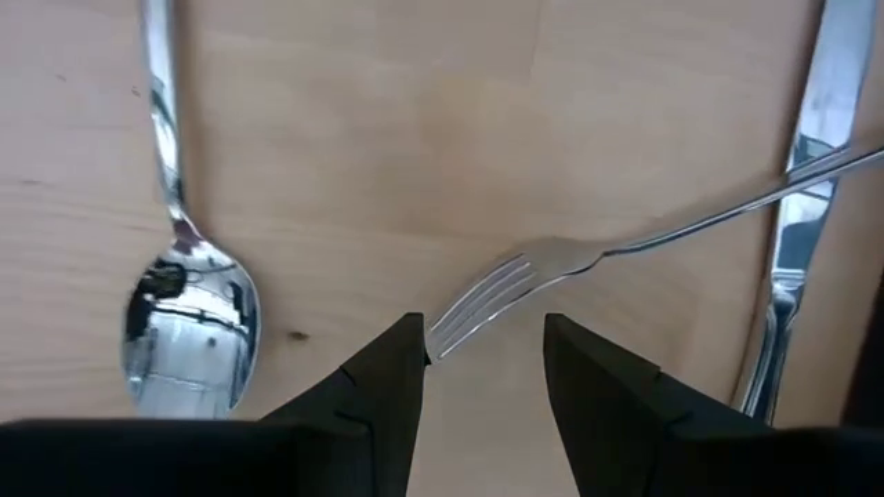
(1) Vertically, in the tool's frame, how far is it from the tool tip's line to the table knife near (794, 209)?
Solution: up 2.0cm
(2) To point the jaws dead-on at the spoon near (189, 311), how much should they move horizontally and vertically in the end effector's frame?
Solution: left 7.5cm, then up 0.2cm
(3) How far is the fork near (499, 290) displaced sideways from the gripper fingers?
Solution: right 0.6cm
(4) The table knife near (794, 209) left of the gripper? Yes or no?
Solution: no
